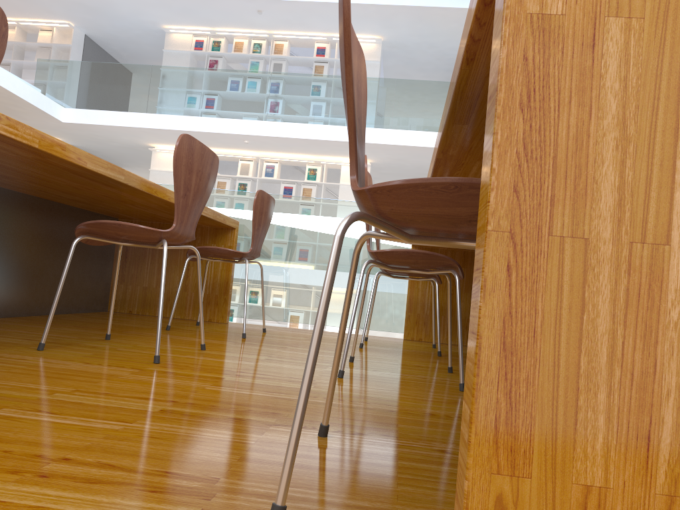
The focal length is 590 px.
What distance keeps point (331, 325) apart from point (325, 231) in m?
0.57

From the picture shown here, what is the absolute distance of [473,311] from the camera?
1.31ft

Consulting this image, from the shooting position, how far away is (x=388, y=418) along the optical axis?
4.11 ft

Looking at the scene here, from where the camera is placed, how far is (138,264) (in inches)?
138

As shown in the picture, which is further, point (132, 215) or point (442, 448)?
point (132, 215)

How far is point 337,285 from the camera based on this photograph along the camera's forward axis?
3.55 m

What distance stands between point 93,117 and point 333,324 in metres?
6.76

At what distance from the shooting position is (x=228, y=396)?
1.33 metres

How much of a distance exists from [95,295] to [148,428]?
8.43 ft

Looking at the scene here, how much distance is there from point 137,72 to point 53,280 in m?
6.74

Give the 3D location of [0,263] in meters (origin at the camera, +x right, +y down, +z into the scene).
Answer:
(-1.45, 0.04, 2.53)

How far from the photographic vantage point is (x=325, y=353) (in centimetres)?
237

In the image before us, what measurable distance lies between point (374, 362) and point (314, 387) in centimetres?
71

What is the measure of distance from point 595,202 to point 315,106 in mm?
8417

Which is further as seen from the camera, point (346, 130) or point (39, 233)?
point (346, 130)

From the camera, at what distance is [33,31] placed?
10476 millimetres

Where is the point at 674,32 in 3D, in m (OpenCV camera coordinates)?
(0.21, -0.14, 0.37)

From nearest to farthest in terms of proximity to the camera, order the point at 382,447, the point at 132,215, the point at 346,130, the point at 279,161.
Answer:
the point at 382,447
the point at 132,215
the point at 346,130
the point at 279,161

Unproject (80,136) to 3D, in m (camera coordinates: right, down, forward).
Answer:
(-4.25, -1.94, 9.62)

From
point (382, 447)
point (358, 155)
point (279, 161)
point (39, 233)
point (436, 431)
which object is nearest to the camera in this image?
point (358, 155)

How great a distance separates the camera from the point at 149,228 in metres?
1.77

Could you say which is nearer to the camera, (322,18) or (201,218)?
(201,218)

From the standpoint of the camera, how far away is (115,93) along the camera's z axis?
8816 millimetres
